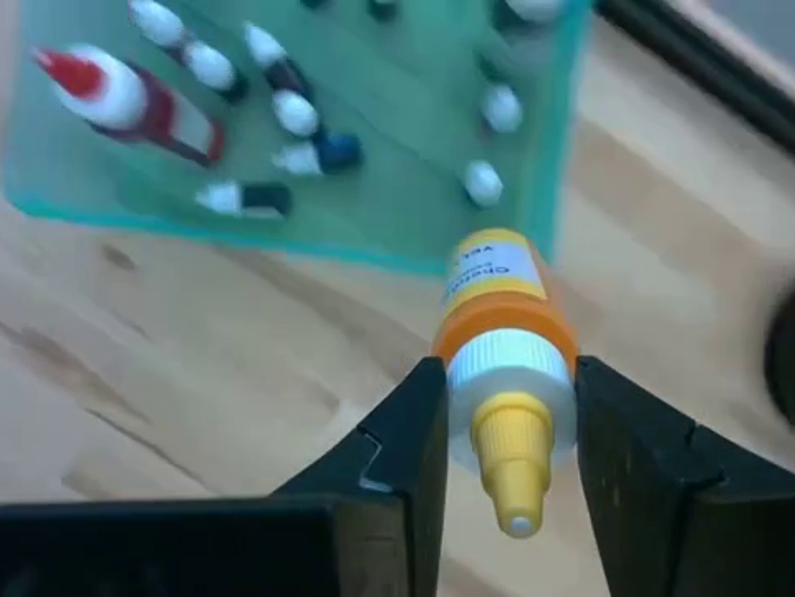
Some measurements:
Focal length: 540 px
What distance is the larger red bottle at column 134, row 110 from the camera at? approx. 22.1 centimetres
How long is the larger red bottle at column 134, row 110, measured along its longest visible side? approx. 9.9 centimetres
In this image, which is closer: the orange bottle at column 507, row 347 or the white cap at column 297, row 115? the orange bottle
What's the minimum gripper opening that fits around the larger red bottle at column 134, row 110? approx. 3.1 centimetres
